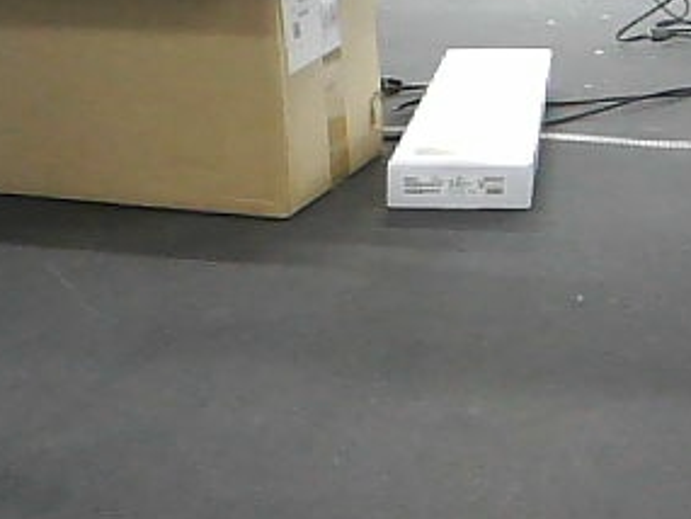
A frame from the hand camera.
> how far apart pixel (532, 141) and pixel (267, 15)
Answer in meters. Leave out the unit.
0.286
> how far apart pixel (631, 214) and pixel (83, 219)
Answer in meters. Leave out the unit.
0.517
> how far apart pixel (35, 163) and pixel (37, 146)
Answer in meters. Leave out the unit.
0.018
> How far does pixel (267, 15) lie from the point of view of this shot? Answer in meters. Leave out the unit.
1.078
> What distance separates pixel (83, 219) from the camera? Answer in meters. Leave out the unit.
1.181
